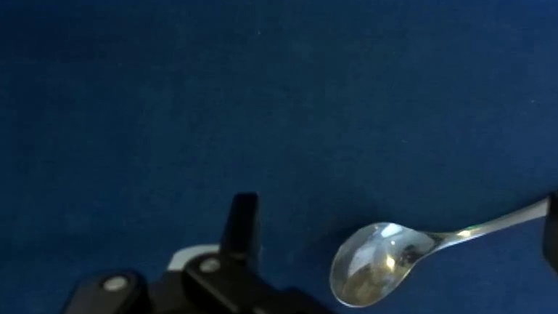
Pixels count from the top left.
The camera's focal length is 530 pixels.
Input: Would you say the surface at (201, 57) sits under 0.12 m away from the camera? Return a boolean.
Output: false
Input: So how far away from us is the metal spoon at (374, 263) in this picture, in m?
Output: About 0.223 m from the camera.
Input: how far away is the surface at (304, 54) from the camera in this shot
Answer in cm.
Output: 22.1 cm or so.
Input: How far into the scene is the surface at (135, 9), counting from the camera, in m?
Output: 0.200 m or so.
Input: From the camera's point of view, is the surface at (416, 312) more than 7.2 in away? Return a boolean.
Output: true
